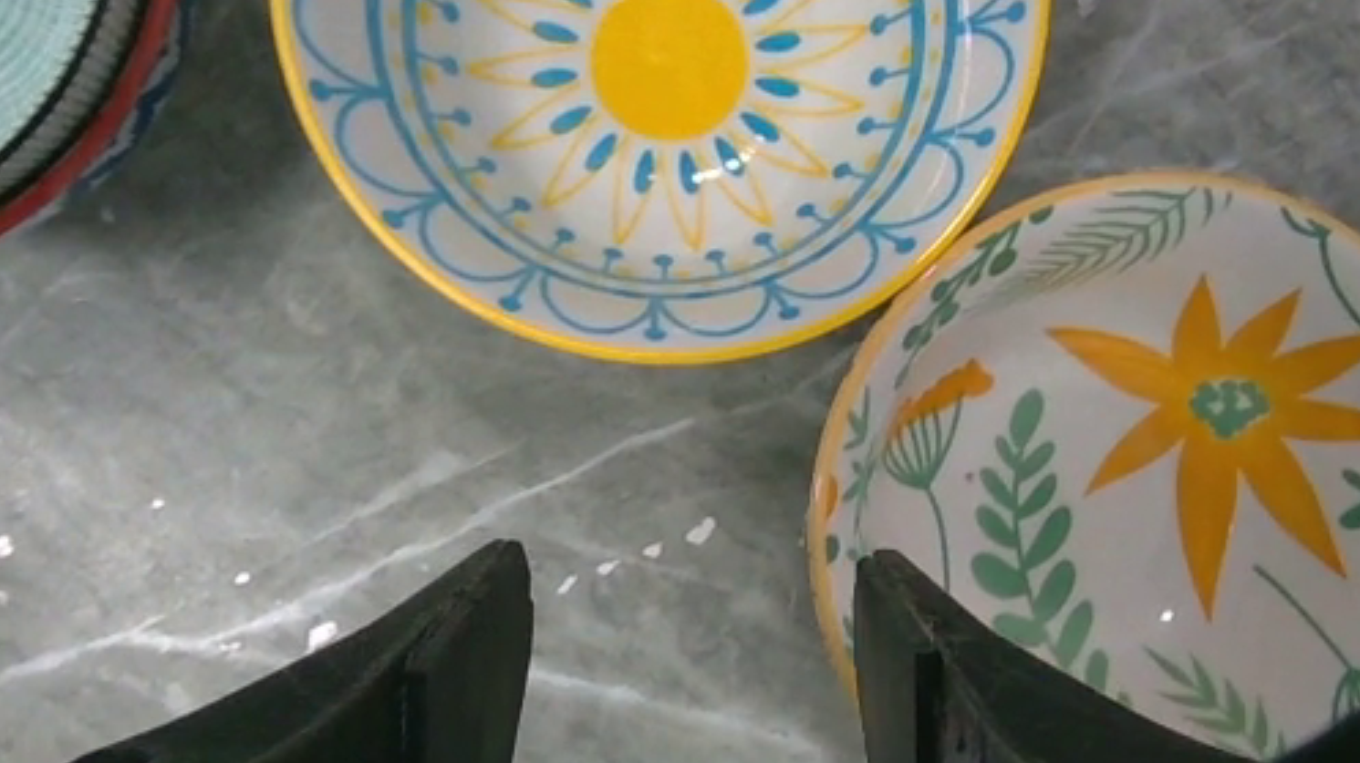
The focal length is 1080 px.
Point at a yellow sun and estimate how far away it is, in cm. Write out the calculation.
Position in the image: (666, 58)
Endpoints: (612, 5), (723, 115)
Apparent size = √((723 - 612)² + (115 - 5)²) = 156 px
Actual size ≈ 3.0 cm
Distance from the camera = focal length · actual size / apparent size = 1080 · 3.0 / 156 = 20.8 cm
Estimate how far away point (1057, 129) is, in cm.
23.1
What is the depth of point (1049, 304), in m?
0.212
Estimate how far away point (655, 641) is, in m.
0.231
